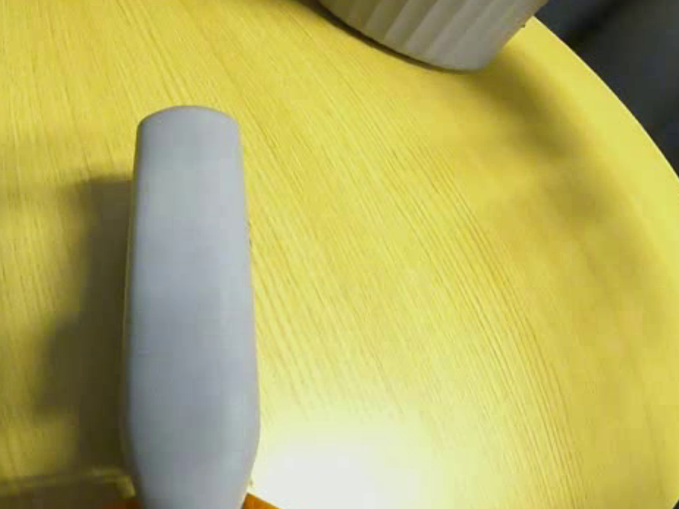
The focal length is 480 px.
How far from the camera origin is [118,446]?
133mm

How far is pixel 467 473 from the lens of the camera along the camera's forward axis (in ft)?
0.626

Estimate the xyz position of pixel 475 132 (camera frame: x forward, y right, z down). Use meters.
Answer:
(0.312, 0.100, -0.095)

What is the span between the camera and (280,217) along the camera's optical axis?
0.206m

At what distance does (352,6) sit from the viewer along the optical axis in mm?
297

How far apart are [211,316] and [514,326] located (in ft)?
0.603

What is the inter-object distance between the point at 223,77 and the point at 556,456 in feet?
0.973

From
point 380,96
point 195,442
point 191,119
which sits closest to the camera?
point 195,442

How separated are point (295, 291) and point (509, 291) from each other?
0.128 meters

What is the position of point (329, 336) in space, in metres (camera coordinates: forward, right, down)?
(0.189, -0.003, 0.038)

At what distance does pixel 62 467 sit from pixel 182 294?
0.087m

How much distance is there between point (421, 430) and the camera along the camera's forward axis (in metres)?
0.189

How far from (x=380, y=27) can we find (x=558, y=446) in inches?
12.58

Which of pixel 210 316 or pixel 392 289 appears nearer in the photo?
pixel 210 316

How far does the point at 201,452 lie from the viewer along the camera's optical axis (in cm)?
9.5

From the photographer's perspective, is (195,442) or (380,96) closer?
(195,442)

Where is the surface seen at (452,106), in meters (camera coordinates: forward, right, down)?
(0.316, 0.086, -0.117)

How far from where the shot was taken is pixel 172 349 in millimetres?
103

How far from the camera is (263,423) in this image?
16.1 centimetres

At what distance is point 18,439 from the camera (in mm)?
118

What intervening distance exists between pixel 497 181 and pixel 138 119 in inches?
8.64

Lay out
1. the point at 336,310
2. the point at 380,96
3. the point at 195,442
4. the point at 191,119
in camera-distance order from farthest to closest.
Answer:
the point at 380,96, the point at 336,310, the point at 191,119, the point at 195,442

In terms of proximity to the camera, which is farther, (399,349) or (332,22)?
(332,22)
